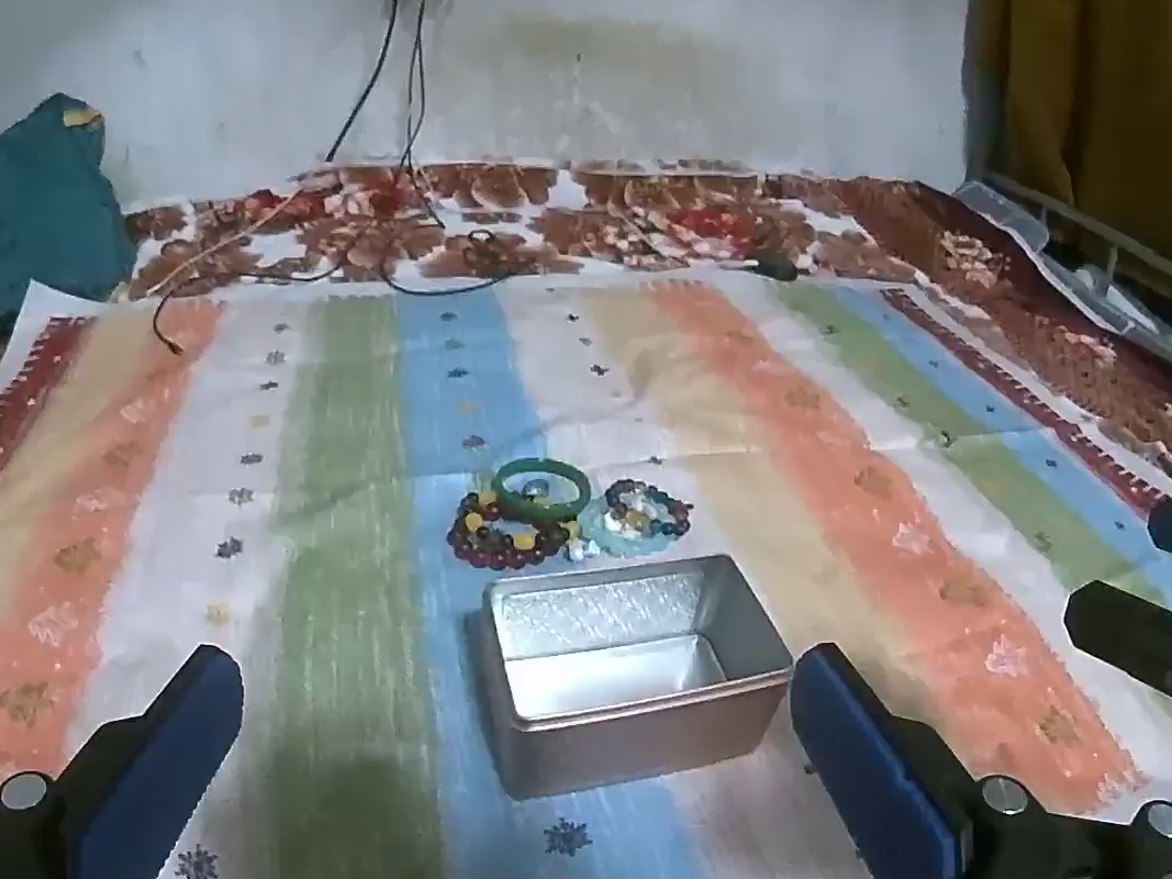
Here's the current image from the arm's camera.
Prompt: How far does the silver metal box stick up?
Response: 6.5 centimetres

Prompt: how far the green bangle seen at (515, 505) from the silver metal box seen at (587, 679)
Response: 15.8 centimetres

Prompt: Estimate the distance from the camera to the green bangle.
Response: 48.9 centimetres

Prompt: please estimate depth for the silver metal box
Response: 36.7 centimetres

